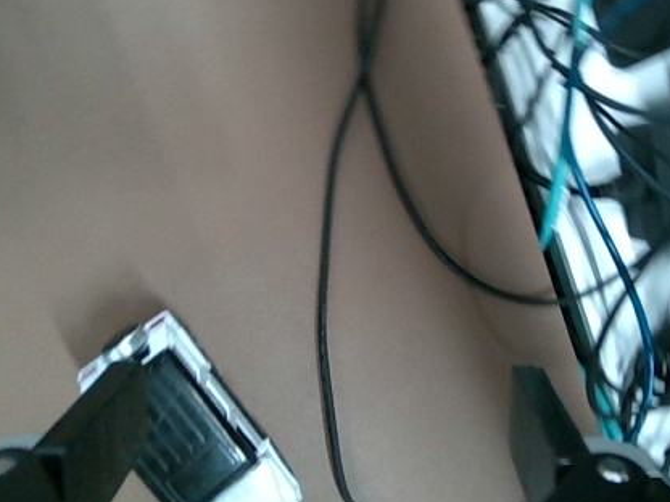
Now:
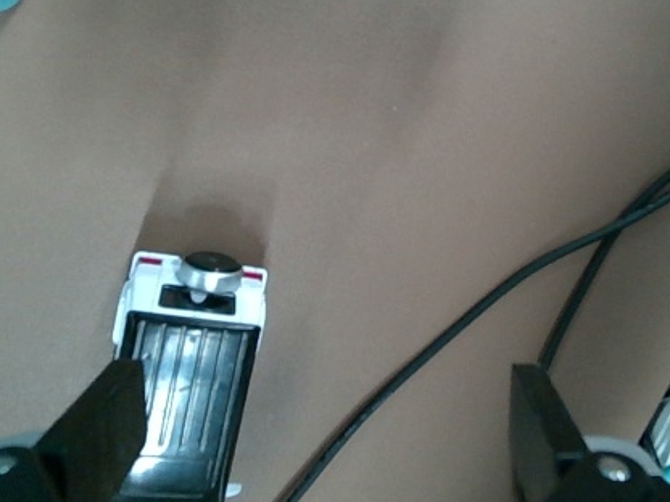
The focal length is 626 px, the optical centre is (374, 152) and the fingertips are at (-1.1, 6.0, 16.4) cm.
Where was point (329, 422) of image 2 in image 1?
[306, 356]
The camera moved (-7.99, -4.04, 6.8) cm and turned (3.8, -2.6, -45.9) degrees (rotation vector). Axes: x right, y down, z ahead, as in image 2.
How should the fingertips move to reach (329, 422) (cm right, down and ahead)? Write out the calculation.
Same point in image 1: (306, 356)
Lens distortion: small
Corrected for the turn = (306, 356) rotated by (-3.8, 2.6, 45.9) degrees = (188, 294)
Disparity in x = 188 - 329 = -141 px
Pixels from centre = 188 - 374 = -186 px
Depth = (focal length * move right - pixels from centre * move ahead) / disparity = (626 * (-7.99) - (-186) * 6.8) / (-141) = (-5001.74 - (-1264.8)) / (-141) = -3736.94 / (-141) = 26.5 cm
Right of the camera = (x - centre x) * depth / focal length = (329 - 374) * 26.5 / 626 = -1.9 cm
Down from the camera = (y - centre y) * depth / focal length = (422 - 152) * 26.5 / 626 = 11.4 cm
From the fingertips = (right, down, depth) - fingertips = (-1.9, 11.4, 26.5) - (-1.1, 6.0, 16.4) = (-0.8, 5.4, 10.1) cm
Would the fingertips close on that exact spot? no
